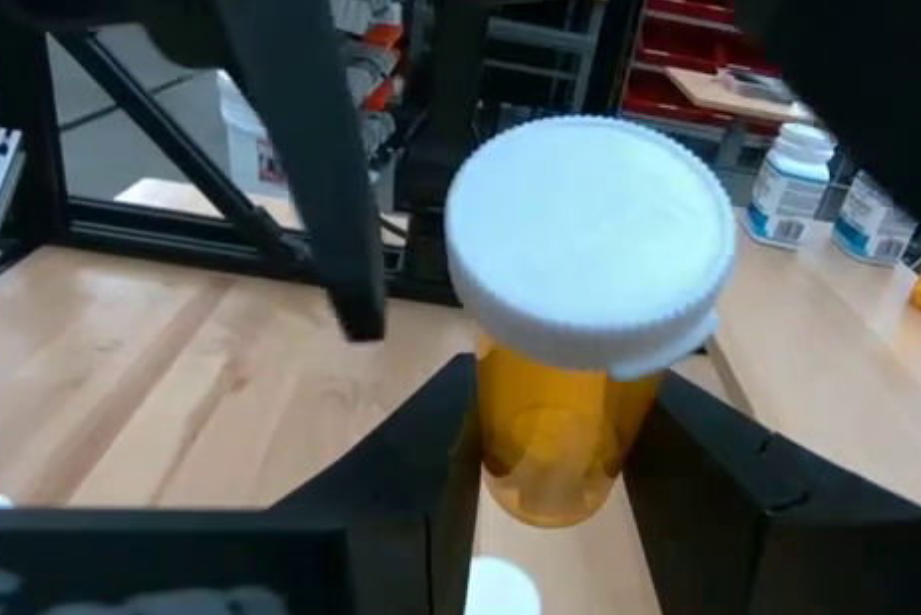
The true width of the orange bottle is 0.8 in.
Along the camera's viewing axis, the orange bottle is 2.9 in out.
